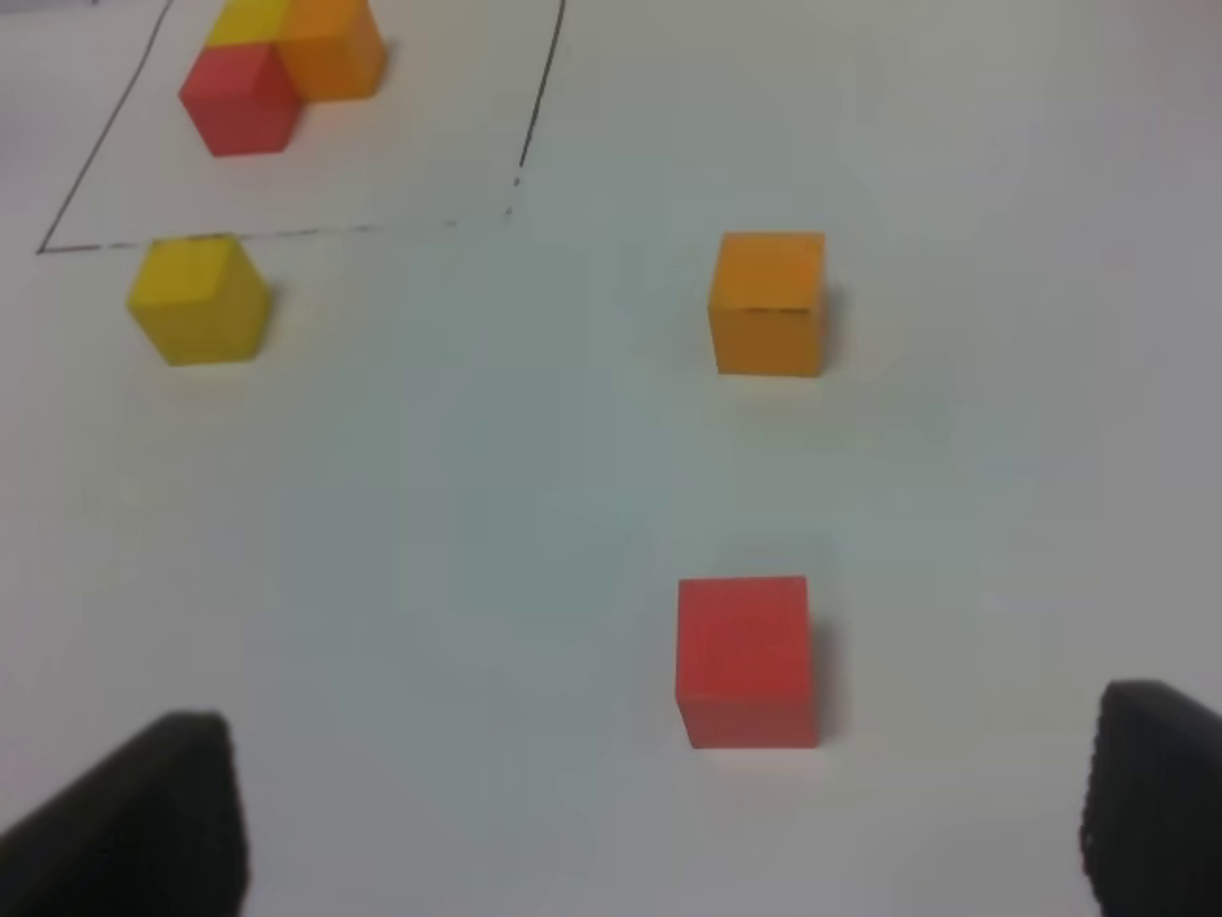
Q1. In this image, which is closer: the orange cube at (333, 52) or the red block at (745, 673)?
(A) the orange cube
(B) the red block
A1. B

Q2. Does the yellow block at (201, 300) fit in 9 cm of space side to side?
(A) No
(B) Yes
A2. B

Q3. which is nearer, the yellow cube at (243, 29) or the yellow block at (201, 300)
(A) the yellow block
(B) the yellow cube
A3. A

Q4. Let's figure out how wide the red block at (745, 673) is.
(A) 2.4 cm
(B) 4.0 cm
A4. B

